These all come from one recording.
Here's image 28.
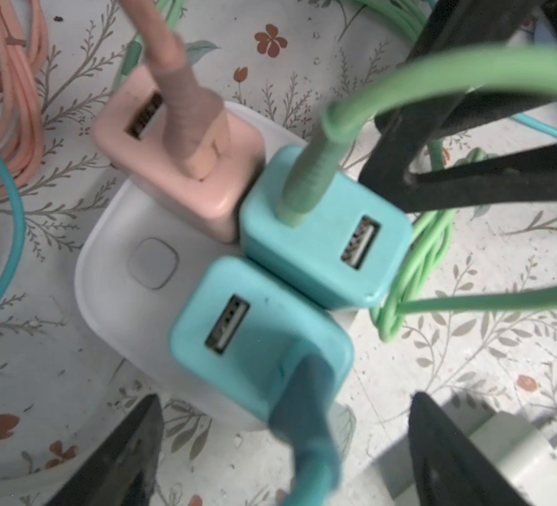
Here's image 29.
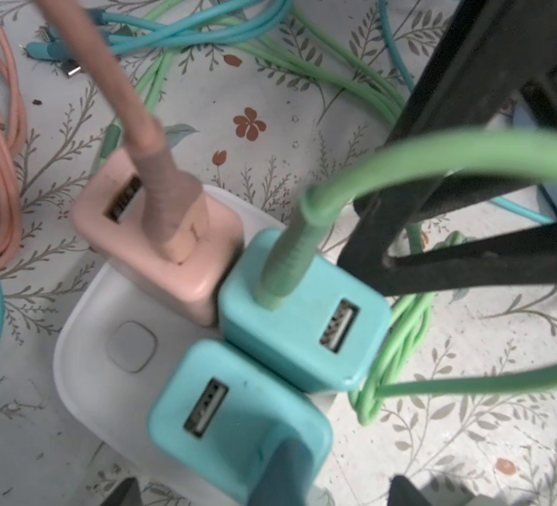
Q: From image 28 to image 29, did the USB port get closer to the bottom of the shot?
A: yes
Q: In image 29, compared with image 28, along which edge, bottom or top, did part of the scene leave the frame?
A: bottom
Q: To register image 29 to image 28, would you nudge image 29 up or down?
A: up
